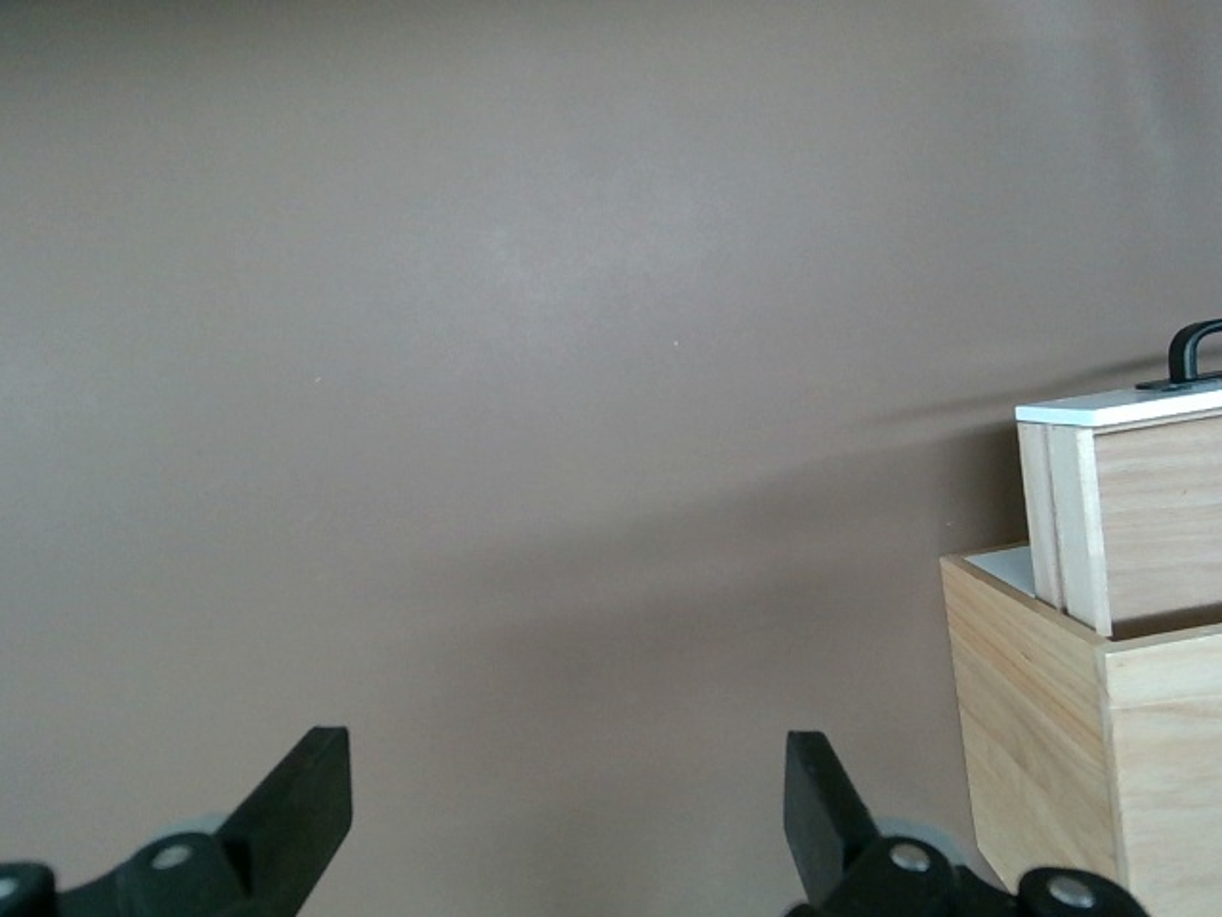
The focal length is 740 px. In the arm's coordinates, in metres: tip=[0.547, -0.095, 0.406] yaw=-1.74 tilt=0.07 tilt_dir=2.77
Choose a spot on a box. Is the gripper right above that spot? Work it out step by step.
Box: at (1121, 467)
Where the gripper would land: (611, 465)
Error right in the picture ~ 0.297 m
Error up in the picture ~ 0.014 m
Picture right, in the arm's axes = (cos(yaw), sin(yaw)) = (cos(-1.74), sin(-1.74)) = (-0.168, -0.986)
Picture up, in the arm's axes = (-sin(yaw), cos(yaw)) = (0.986, -0.168)
Move = error right * picture right + error up * picture up = 0.297 * (-0.168, -0.986) + 0.014 * (0.986, -0.168) = (-0.036, -0.295) m
Goal = tip + move = (0.547, -0.095) + (-0.036, -0.295) = (0.511, -0.390) m
Distance to move = sqrt((-0.036)**2 + (-0.295)**2) = 0.297 m
Lined up (within 0.02 m)? 0.297 >= 0.02, so no
